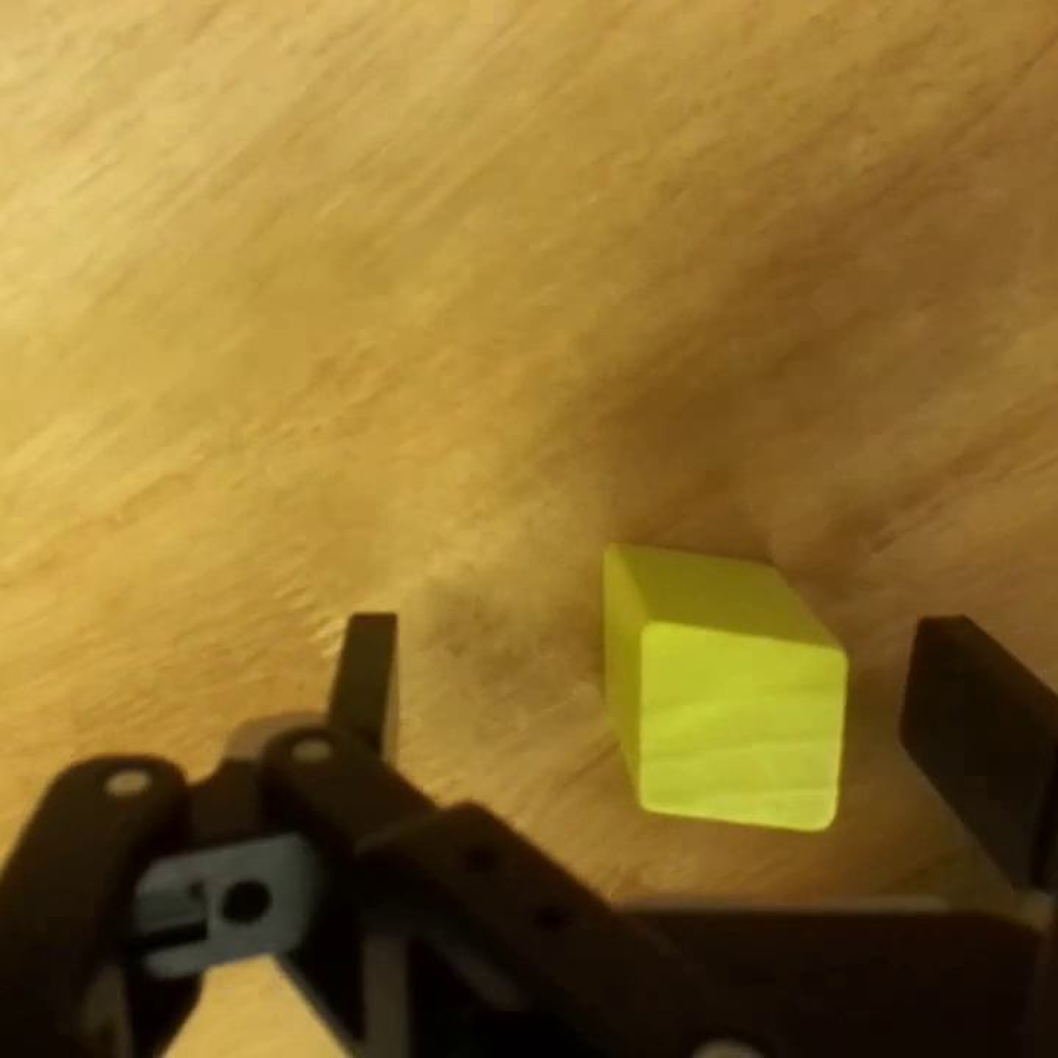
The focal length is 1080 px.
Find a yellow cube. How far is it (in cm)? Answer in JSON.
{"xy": [723, 659], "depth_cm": 14.4}
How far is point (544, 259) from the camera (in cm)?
16.1
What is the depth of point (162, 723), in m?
0.185
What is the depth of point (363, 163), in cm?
15.6
